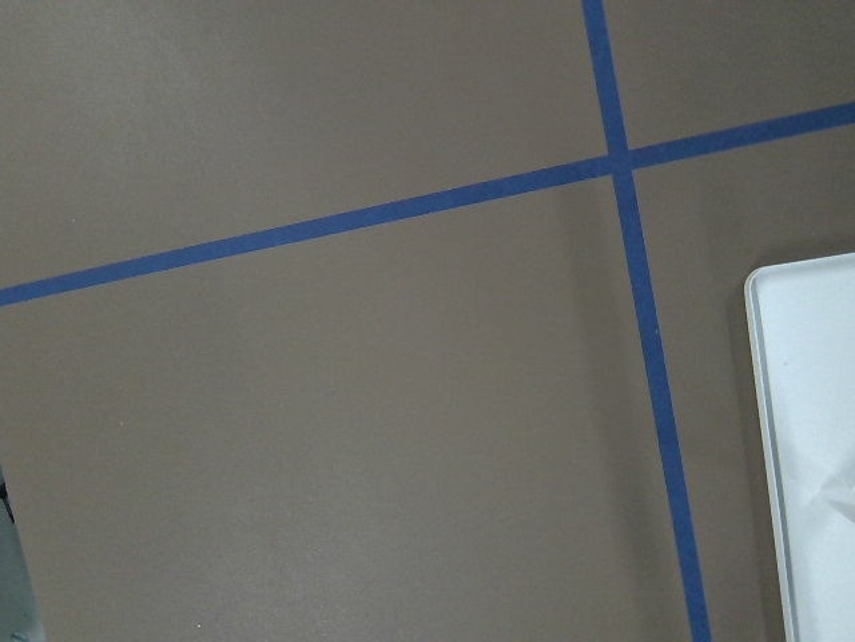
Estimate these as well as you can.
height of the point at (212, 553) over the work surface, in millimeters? 0 millimetres
